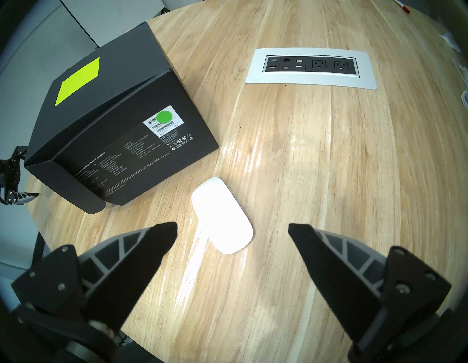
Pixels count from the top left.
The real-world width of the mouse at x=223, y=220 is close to 7 cm.
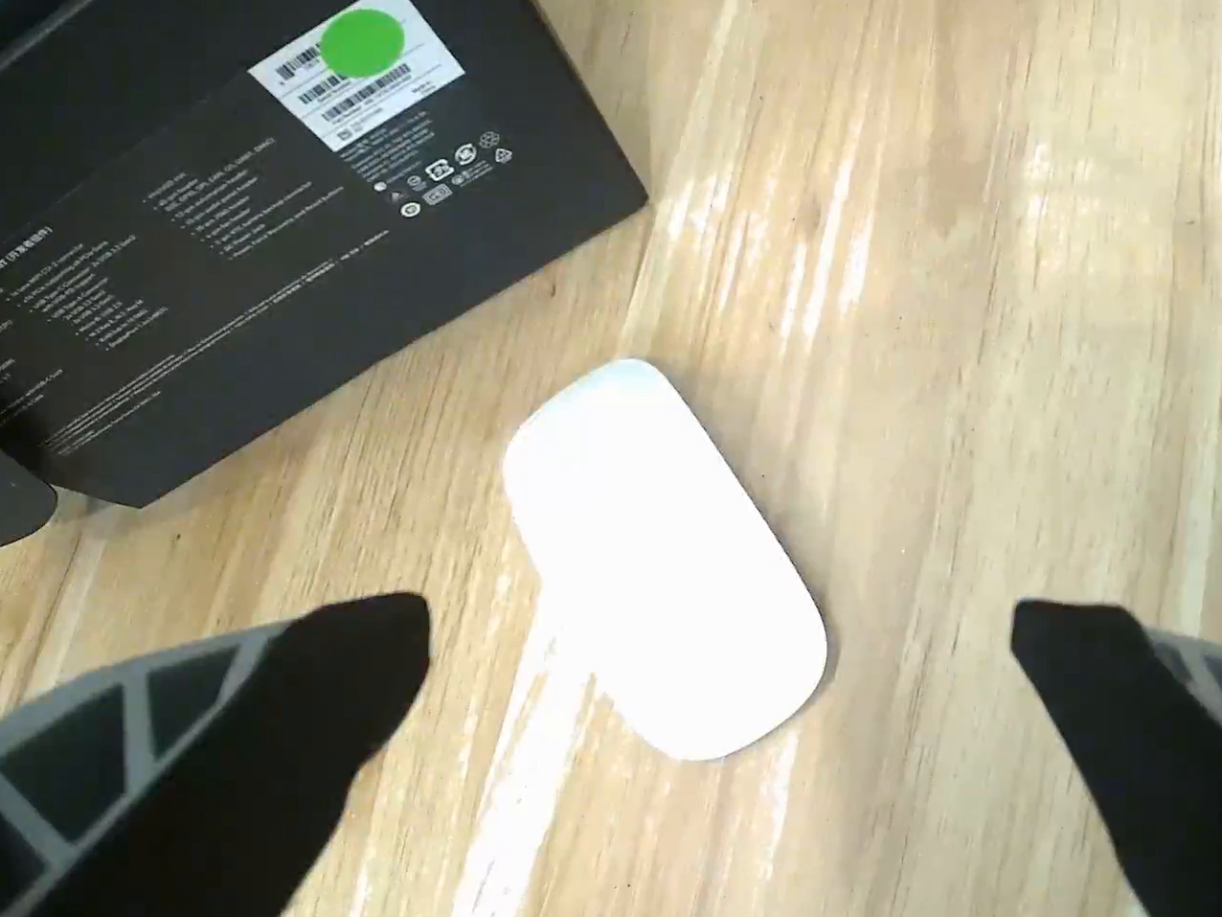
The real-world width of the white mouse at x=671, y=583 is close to 7 cm.
